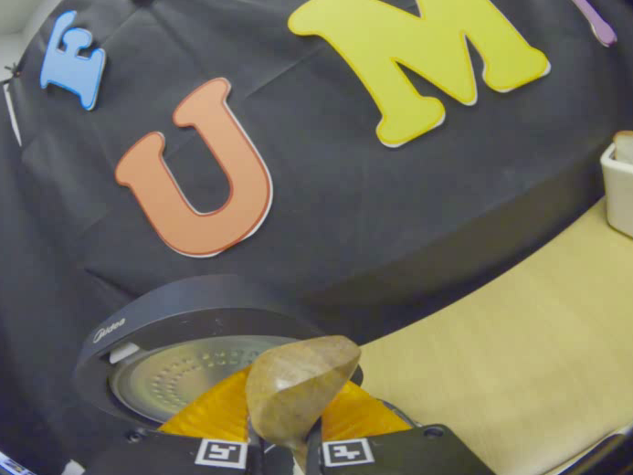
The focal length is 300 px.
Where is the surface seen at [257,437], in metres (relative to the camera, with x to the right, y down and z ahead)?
(-0.015, 0.067, 0.069)

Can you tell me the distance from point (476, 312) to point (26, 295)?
0.960 meters

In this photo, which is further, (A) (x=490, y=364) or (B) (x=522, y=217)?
(B) (x=522, y=217)

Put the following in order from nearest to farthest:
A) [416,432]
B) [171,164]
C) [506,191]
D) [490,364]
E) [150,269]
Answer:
1. [416,432]
2. [490,364]
3. [506,191]
4. [171,164]
5. [150,269]

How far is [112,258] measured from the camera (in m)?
0.594

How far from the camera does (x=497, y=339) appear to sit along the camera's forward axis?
407 millimetres

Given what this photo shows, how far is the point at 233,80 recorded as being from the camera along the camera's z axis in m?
0.438

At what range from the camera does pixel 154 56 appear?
42.3 centimetres

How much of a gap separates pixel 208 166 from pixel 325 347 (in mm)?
498

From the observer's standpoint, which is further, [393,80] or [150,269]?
[150,269]

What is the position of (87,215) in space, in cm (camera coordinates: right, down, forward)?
(-52.9, -6.9, 55.0)

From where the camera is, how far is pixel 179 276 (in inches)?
23.57

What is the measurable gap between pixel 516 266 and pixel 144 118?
819 millimetres

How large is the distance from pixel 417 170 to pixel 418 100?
0.127 m

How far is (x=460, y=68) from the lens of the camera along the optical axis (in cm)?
36.3

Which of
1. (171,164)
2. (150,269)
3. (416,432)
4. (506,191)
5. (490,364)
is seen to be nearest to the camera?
(416,432)

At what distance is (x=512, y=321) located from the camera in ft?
1.372

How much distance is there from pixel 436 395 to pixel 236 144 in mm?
572

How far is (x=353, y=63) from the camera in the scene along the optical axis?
39.5cm

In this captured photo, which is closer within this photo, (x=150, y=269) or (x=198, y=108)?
(x=198, y=108)

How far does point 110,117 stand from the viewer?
485 millimetres

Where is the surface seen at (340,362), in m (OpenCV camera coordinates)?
(0.008, 0.042, 0.082)

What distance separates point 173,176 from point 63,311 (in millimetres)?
463
